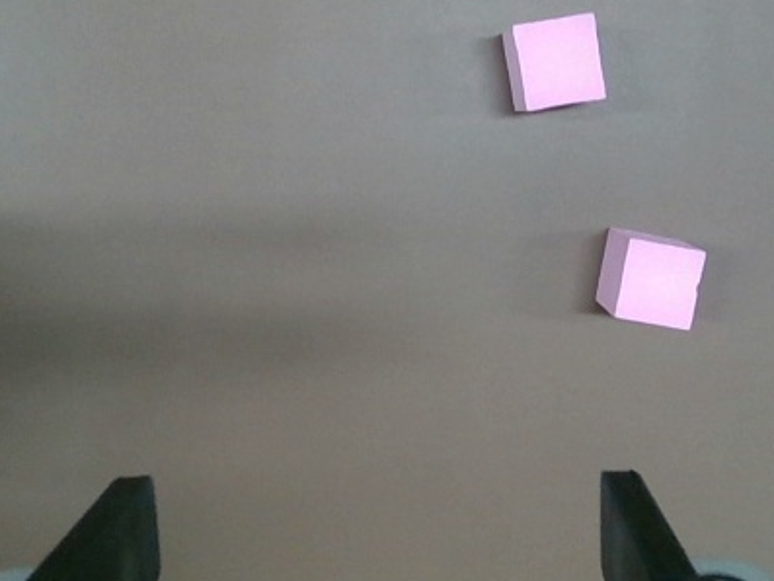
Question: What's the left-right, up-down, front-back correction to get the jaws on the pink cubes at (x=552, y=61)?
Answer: 0.103 m to the right, then 0.121 m up, then 0.404 m forward

